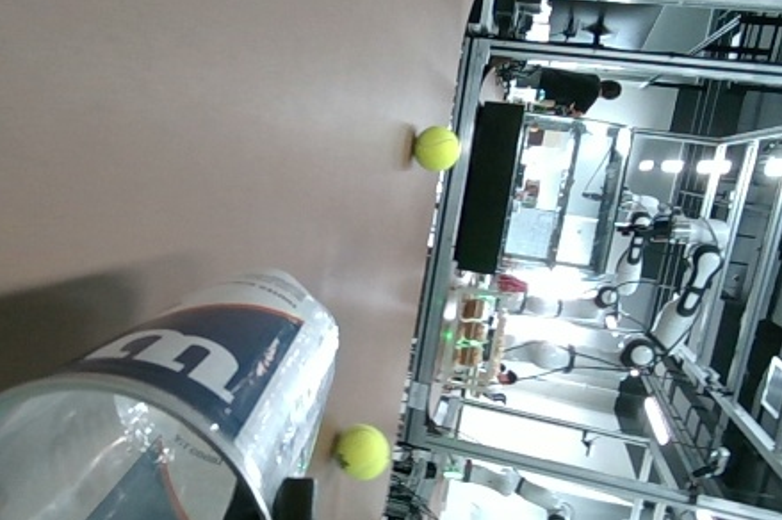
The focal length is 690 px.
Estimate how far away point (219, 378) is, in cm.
16.2
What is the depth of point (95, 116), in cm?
27.4
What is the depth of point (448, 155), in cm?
101.1
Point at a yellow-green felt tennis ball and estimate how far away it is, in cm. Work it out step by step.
Location: (360, 451)
Endpoints: (342, 431), (381, 470)
Size in pixels = √((381 − 342)² + (470 − 431)²) = 55 px
Real size ≈ 6.8 cm
Distance = focal length × real size ÷ size in pixels = 690 × 6.8 ÷ 55 = 85.3 cm
